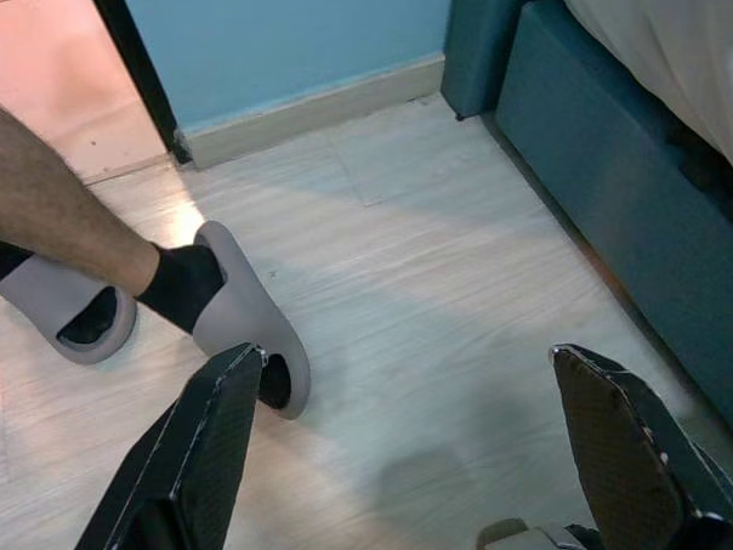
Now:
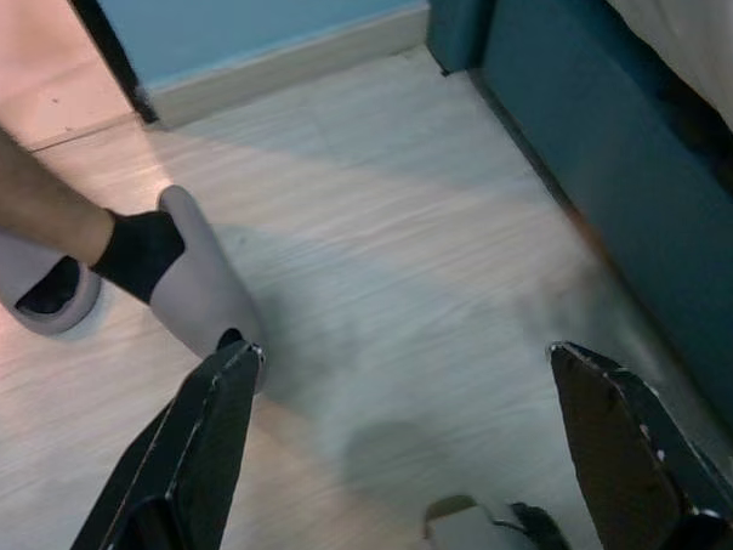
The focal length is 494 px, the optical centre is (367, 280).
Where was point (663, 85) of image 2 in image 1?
[672, 130]
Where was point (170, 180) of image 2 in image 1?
[203, 216]
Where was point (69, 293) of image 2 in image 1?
[107, 323]
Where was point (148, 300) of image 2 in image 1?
[191, 329]
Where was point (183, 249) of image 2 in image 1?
[224, 280]
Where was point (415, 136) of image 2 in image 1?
[434, 176]
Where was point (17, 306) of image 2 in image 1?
[57, 336]
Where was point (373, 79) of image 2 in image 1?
[392, 123]
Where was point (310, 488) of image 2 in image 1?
[343, 514]
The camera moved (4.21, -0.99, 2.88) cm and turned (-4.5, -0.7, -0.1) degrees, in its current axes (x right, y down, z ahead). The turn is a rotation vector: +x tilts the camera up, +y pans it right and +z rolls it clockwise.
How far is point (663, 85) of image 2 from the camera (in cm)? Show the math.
Same point in image 1: (672, 130)
Lens distortion: small
With the camera's turn undone = (672, 130) rotated by (4.5, 0.7, 0.1) degrees = (689, 86)
Shift in x = 689 - 663 = 26 px
Pixels from centre = 689 - 367 = 322 px
Depth = (focal length * move right - pixels from centre * move ahead) / shift = (494 * 4.21 - 322 * 2.88) / 26 = (2079.74 - 927.36) / 26 = 1152.38 / 26 = 44.3 cm
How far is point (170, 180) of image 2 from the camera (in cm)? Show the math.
Same point in image 1: (203, 216)
Lens distortion: small
With the camera's turn undone = (203, 216) rotated by (4.5, 0.7, 0.1) degrees = (208, 176)
Shift in x = 208 - 170 = 38 px
Pixels from centre = 208 - 367 = -159 px
Depth = (focal length * move right - pixels from centre * move ahead) / shift = (494 * 4.21 - (-159) * 2.88) / 38 = (2079.74 - (-457.92)) / 38 = 2537.66 / 38 = 66.8 cm
